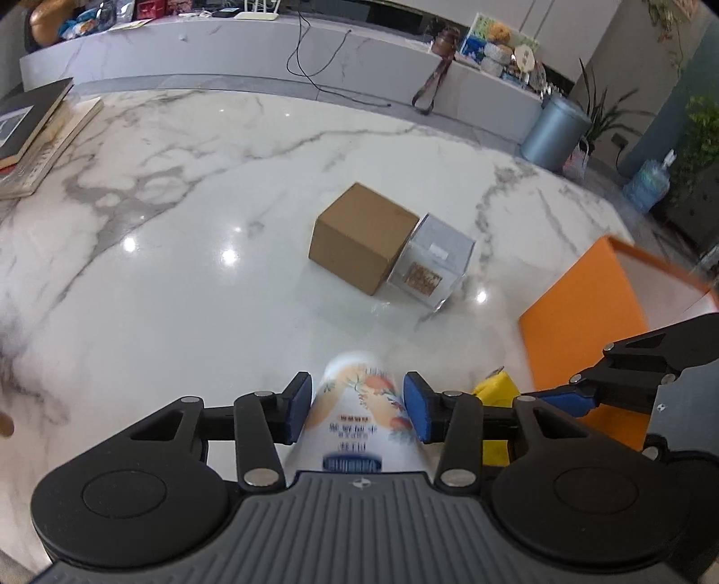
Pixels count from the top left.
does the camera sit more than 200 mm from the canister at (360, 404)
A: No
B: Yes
A
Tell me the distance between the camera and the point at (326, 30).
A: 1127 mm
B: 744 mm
A
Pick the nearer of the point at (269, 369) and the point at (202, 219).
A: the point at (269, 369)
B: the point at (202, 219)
A
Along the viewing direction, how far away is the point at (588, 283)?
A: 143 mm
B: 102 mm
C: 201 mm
C
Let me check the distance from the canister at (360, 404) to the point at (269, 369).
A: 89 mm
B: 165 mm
A
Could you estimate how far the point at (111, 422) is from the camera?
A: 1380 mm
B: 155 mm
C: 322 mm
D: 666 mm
B
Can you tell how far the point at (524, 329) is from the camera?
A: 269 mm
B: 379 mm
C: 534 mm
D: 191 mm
A
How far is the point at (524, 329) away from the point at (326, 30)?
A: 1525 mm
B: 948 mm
A
